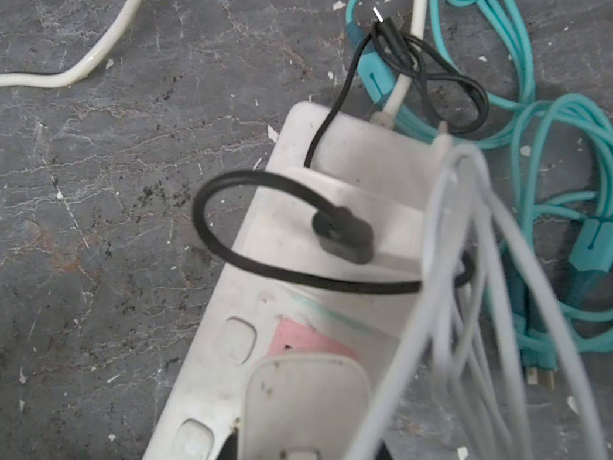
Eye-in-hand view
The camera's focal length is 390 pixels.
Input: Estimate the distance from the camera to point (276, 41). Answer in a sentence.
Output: The depth is 21.7 cm.
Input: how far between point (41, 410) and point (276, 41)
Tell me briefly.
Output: 22.2 cm
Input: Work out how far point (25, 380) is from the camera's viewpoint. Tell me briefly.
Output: 21.1 cm from the camera.
